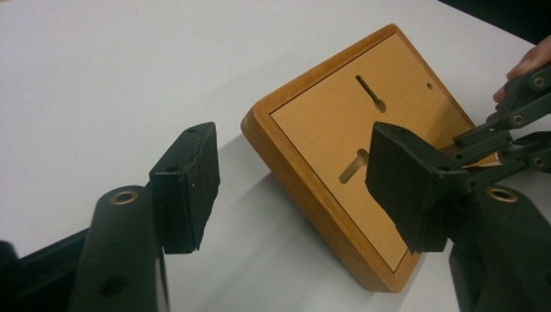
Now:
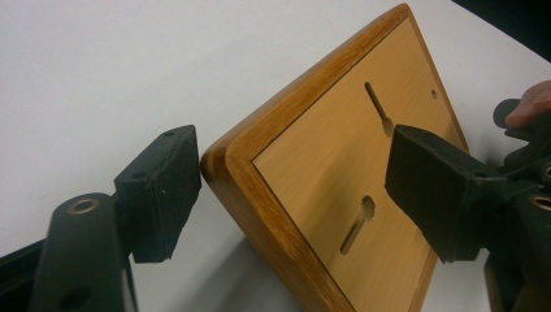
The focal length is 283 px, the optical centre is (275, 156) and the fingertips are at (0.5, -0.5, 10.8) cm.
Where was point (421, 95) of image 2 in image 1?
[415, 86]
